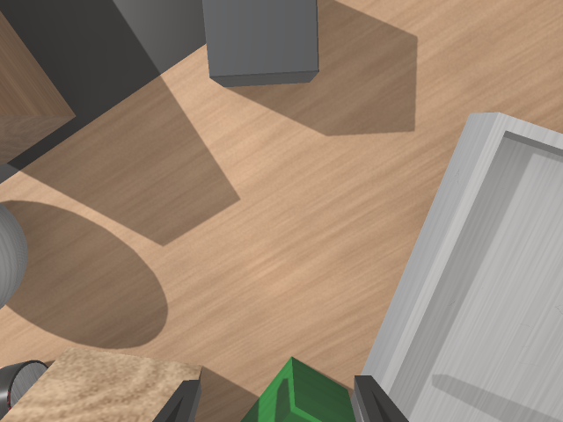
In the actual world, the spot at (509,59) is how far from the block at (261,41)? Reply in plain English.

78 millimetres or so.

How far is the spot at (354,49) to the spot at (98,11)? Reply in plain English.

About 75 millimetres.

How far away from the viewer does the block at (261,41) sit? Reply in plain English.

Depth: 85 millimetres.

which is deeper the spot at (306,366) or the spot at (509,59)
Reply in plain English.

the spot at (306,366)

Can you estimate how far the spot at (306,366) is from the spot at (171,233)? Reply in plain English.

Around 68 millimetres.

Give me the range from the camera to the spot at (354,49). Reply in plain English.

It's roughly 110 millimetres from the lens.

